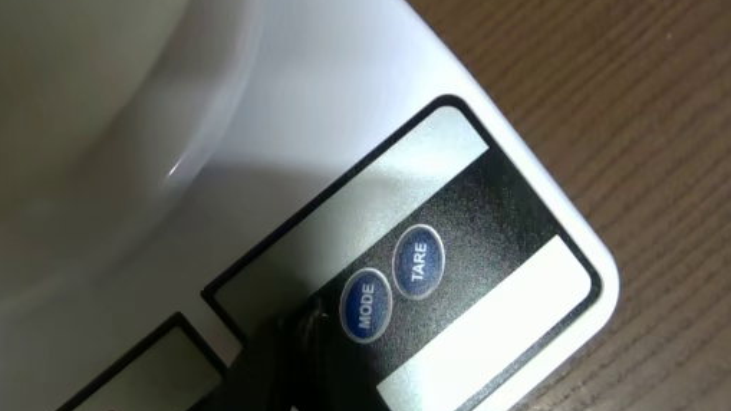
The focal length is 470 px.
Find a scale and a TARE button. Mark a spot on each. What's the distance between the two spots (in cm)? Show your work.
Scale: at (6, 374), depth ≈ 9.4 cm
TARE button: at (418, 260), depth ≈ 9.6 cm
Difference in the image plane ≈ 8.8 cm
Depth difference = 9.6 - 9.4 = 0.2 cm
Distance = √(difference in the image plane² + depth difference²) = √(8.8² + 0.2²) = 8.8 cm
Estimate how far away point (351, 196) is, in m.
0.096
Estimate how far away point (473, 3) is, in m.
0.121
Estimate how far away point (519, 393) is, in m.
0.098
